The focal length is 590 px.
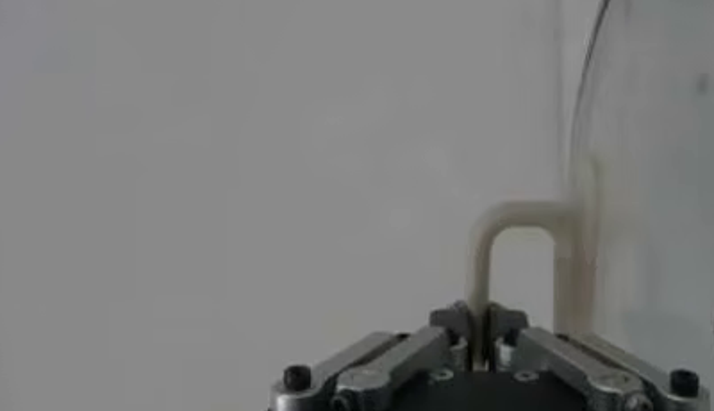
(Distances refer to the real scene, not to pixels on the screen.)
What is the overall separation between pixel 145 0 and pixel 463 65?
0.300 m

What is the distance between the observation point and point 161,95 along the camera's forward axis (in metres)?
0.573

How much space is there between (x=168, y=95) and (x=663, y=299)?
45.8cm

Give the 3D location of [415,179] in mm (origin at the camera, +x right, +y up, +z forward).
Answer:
(58, 25, 572)

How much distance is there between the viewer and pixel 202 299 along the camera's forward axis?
0.595 meters

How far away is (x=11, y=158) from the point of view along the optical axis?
0.587 m

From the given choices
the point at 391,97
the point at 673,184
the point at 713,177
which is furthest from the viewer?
the point at 391,97

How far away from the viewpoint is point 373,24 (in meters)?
0.555

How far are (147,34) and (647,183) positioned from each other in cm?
45.5

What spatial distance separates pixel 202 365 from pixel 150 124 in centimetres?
23.6

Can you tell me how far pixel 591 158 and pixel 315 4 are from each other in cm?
29.2

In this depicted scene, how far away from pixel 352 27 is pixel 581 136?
0.236 m

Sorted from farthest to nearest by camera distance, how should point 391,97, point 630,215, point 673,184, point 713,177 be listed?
point 391,97 > point 630,215 > point 673,184 > point 713,177

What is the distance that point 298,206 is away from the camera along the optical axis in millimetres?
581

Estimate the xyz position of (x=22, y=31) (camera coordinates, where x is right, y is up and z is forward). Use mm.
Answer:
(-301, 159, 571)

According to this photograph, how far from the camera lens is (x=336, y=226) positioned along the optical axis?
0.582 metres

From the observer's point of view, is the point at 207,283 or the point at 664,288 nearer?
the point at 664,288

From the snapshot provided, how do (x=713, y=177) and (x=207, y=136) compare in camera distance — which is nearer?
(x=713, y=177)

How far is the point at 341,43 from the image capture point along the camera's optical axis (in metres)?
0.559

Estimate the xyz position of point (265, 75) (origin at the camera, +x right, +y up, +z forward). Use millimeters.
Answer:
(-85, 122, 566)

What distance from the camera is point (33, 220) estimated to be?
594 mm

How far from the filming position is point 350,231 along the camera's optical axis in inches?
22.90

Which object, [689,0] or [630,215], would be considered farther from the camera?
[630,215]
